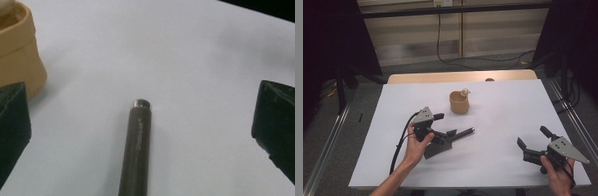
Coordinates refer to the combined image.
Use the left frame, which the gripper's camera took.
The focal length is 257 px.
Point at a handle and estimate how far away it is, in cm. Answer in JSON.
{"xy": [135, 160], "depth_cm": 17.8}
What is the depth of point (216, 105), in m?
0.26
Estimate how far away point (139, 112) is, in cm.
20.9
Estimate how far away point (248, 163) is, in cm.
20.8
